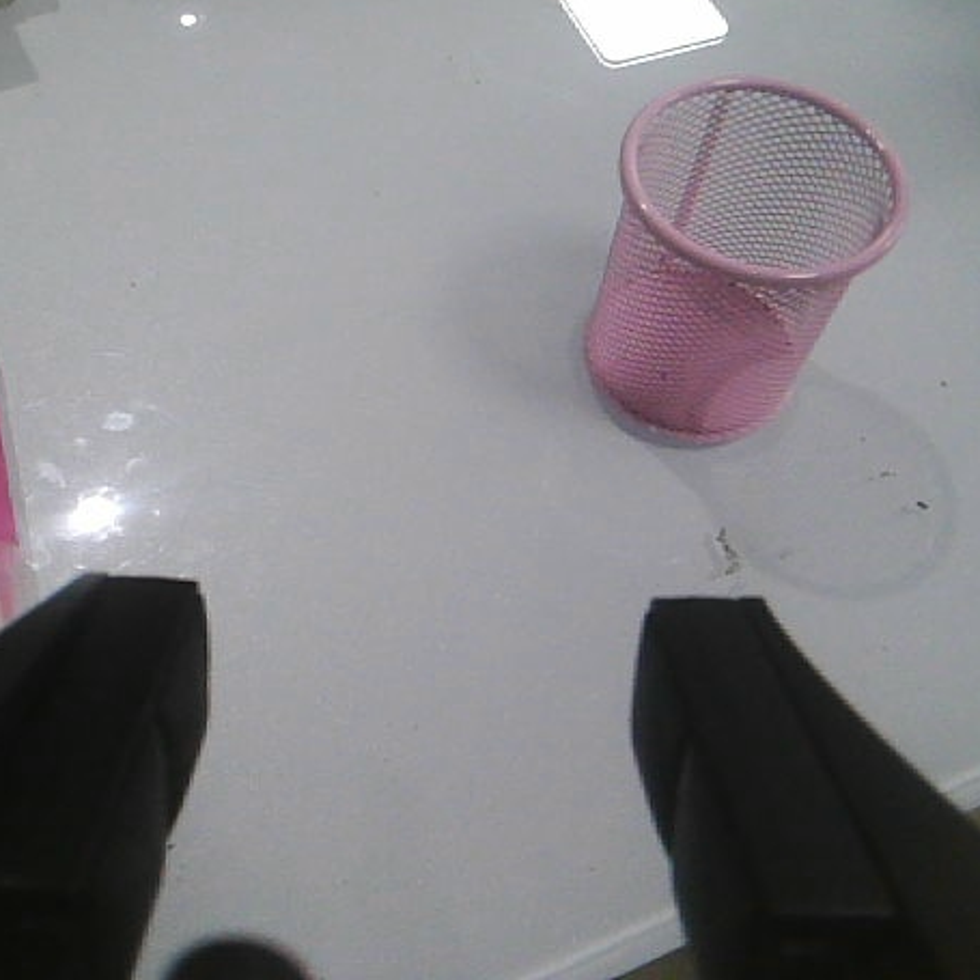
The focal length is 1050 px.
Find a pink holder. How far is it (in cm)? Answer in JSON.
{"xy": [763, 194], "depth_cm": 37.8}
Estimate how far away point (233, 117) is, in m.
0.480
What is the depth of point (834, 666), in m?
0.350
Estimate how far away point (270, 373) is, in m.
0.406
